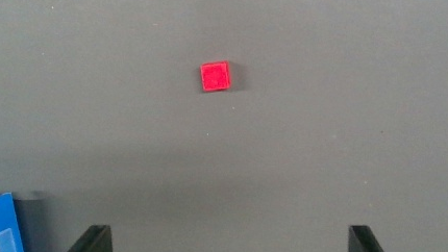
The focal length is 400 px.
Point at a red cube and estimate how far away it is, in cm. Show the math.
Location: (215, 73)
Edges: (201, 78), (229, 75)
Size in the image = √((229 - 201)² + (78 - 75)²) = 28 px
Physical size ≈ 3.9 cm
Depth = focal length · physical size / size in the image = 400 · 3.9 / 28 = 55.7 cm
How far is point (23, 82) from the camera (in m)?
0.611
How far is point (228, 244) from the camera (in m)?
0.640
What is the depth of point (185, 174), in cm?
62.4
